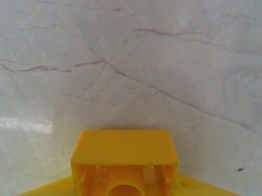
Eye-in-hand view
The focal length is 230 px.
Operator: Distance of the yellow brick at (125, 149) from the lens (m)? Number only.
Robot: 0.073
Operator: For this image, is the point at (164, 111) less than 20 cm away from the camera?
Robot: yep
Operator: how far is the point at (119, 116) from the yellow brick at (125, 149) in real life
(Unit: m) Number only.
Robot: 0.016
